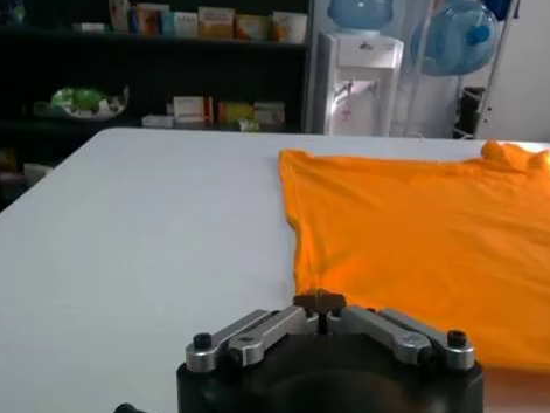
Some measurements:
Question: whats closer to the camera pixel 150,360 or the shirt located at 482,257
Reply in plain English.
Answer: Depth-wise, of pixel 150,360 and the shirt located at 482,257, the nearer is pixel 150,360.

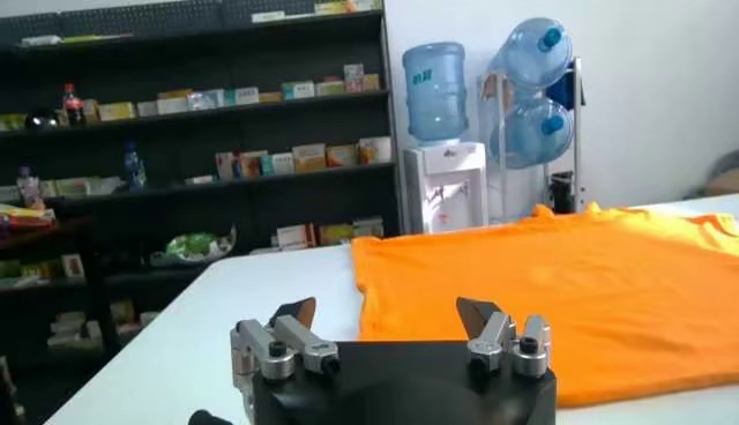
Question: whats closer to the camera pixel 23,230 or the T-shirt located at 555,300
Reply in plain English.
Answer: Depth-wise, of pixel 23,230 and the T-shirt located at 555,300, the nearer is the T-shirt located at 555,300.

